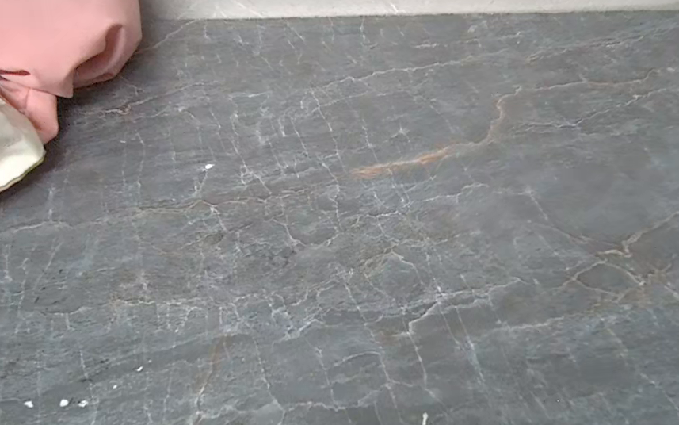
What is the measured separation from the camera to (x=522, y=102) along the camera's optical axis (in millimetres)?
315

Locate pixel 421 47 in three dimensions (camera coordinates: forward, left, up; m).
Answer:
(0.366, -0.056, 0.104)

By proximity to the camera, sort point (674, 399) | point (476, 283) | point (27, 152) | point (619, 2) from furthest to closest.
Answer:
point (619, 2)
point (27, 152)
point (476, 283)
point (674, 399)

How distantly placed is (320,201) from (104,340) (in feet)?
0.370

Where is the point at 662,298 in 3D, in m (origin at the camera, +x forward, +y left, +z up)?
(0.213, -0.137, -0.034)

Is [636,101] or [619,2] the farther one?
[619,2]

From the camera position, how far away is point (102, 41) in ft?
1.049

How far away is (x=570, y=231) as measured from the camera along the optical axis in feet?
0.798

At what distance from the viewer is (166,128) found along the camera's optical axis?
323 millimetres

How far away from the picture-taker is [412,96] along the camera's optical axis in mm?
328

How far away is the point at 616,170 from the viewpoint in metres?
0.269

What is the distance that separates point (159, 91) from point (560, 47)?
0.263m

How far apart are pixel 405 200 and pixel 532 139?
8.4cm

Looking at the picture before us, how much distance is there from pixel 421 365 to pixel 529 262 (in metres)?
0.070

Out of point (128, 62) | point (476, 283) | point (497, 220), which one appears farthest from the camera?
point (128, 62)

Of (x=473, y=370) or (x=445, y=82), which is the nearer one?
(x=473, y=370)

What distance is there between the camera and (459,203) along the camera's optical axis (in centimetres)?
26.2

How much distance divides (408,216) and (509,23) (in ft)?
0.643

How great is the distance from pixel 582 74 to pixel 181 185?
0.816 feet

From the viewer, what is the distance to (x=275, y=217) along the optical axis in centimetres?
26.6

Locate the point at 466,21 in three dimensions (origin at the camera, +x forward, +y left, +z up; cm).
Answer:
(38.6, -9.2, 12.8)

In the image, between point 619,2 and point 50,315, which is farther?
point 619,2

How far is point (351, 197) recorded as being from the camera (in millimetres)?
271
